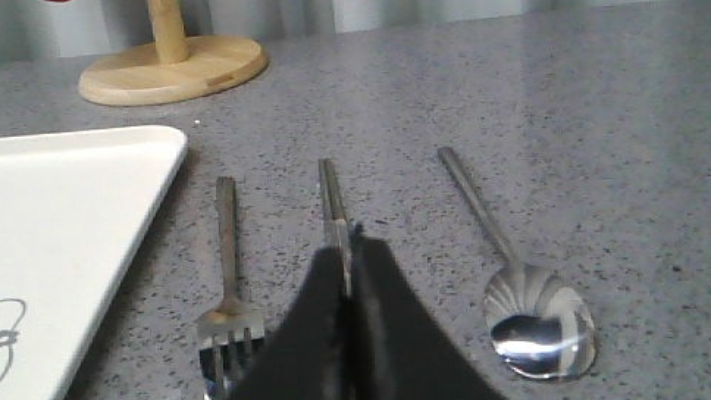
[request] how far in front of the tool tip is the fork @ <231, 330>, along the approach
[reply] Roughly 4.4 inches.
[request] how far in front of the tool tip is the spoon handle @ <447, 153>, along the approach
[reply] Roughly 10.5 inches.
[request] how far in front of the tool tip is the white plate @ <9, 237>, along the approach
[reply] Roughly 8.4 inches.
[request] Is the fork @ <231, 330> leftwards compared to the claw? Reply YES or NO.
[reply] YES.
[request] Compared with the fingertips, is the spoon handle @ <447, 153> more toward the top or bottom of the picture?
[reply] The spoon handle @ <447, 153> is nearer the top of the picture than the fingertips.
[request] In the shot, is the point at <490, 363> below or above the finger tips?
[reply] The point at <490, 363> appears below the finger tips in the shot.
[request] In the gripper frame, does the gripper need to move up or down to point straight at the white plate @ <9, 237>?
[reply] Go down.
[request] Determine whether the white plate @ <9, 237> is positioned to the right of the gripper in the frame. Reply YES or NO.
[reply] NO.
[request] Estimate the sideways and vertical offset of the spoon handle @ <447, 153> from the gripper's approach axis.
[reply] Shift 2.2 inches right and 3.9 inches down.
